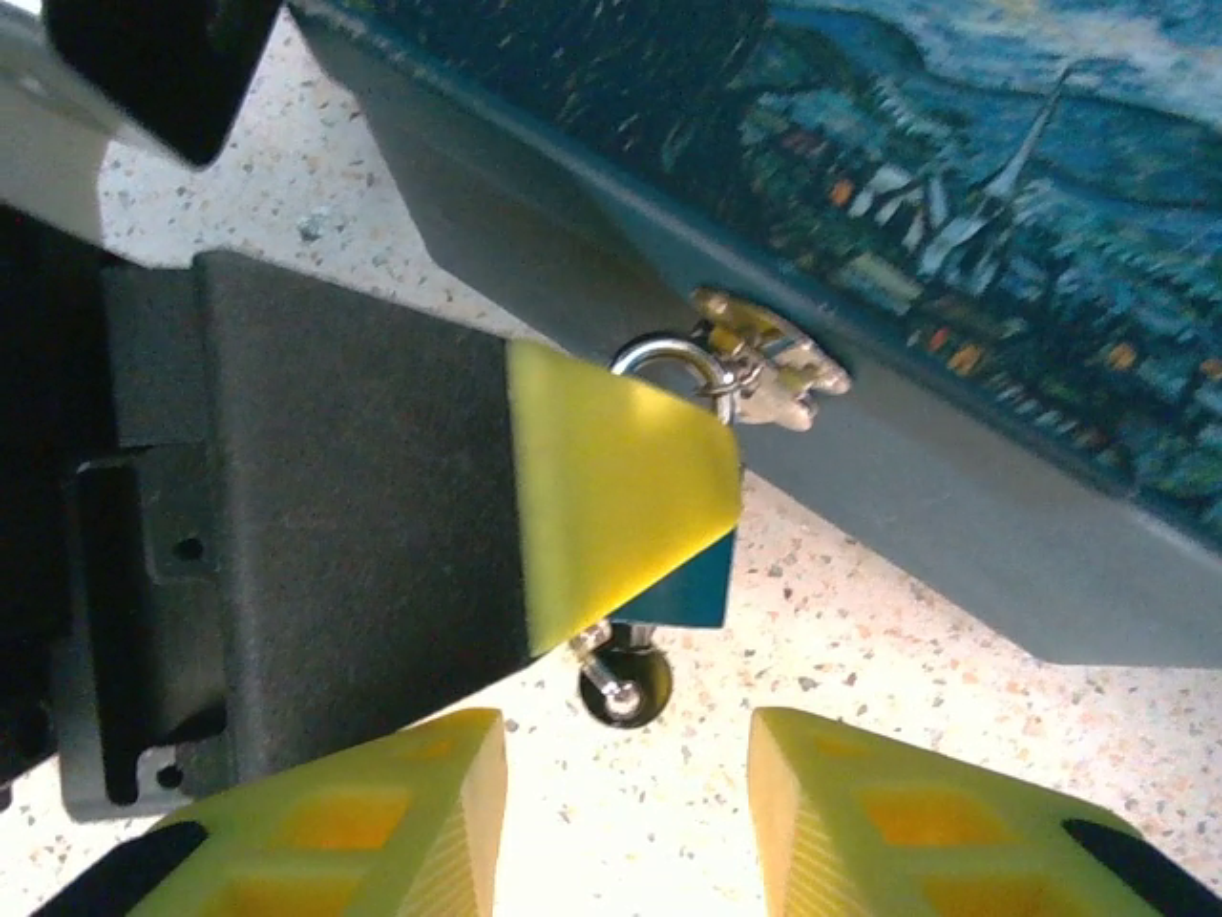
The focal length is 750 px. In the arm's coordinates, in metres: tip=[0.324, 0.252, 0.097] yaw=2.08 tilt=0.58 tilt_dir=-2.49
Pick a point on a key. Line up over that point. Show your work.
Key: pixel (629, 688)
Where the gripper would land: (635, 715)
Gap right in the picture ~ -0.001 m
Gap up in the picture ~ 0.004 m
Picture right, in the arm's axes = (cos(yaw), sin(yaw)) = (cos(2.08), sin(2.08)) = (-0.487, 0.873)
Picture up, in the arm's axes = (-sin(yaw), cos(yaw)) = (-0.873, -0.487)
Move = gap right * picture right + gap up * picture up = -0.001 * (-0.487, 0.873) + 0.004 * (-0.873, -0.487) = (-0.003, -0.003) m
New position = tip + move = (0.324, 0.252) + (-0.003, -0.003) = (0.321, 0.249) m
Length of the move = sqrt((-0.003)**2 + (-0.003)**2) = 0.004 m
Lined up to begin with (within 0.02 m)? 0.004 < 0.02, so yes
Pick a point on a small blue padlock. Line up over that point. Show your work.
Small blue padlock: pixel (694, 579)
Where the gripper would land: (635, 715)
Gap right in the picture ~ 0.009 m
Gap up in the picture ~ 0.020 m
Picture right, in the arm's axes = (cos(yaw), sin(yaw)) = (cos(2.08), sin(2.08)) = (-0.487, 0.873)
Picture up, in the arm's axes = (-sin(yaw), cos(yaw)) = (-0.873, -0.487)
Move = gap right * picture right + gap up * picture up = 0.009 * (-0.487, 0.873) + 0.020 * (-0.873, -0.487) = (-0.022, -0.002) m
New position = tip + move = (0.324, 0.252) + (-0.022, -0.002) = (0.302, 0.250) m
Length of the move = sqrt((-0.022)**2 + (-0.002)**2) = 0.022 m
Lined up to begin with (within 0.02 m)? 0.022 >= 0.02, so no
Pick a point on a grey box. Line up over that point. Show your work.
Grey box: pixel (917, 172)
Where the gripper would land: (635, 715)
Gap right in the picture ~ 0.038 m
Gap up in the picture ~ 0.069 m
Picture right, in the arm's axes = (cos(yaw), sin(yaw)) = (cos(2.08), sin(2.08)) = (-0.487, 0.873)
Picture up, in the arm's axes = (-sin(yaw), cos(yaw)) = (-0.873, -0.487)
Move = gap right * picture right + gap up * picture up = 0.038 * (-0.487, 0.873) + 0.069 * (-0.873, -0.487) = (-0.079, 0.000) m
New position = tip + move = (0.324, 0.252) + (-0.079, 0.000) = (0.245, 0.252) m
Length of the move = sqrt((-0.079)**2 + 0.000**2) = 0.079 m
Lined up to begin with (within 0.02 m)? 0.079 >= 0.02, so no
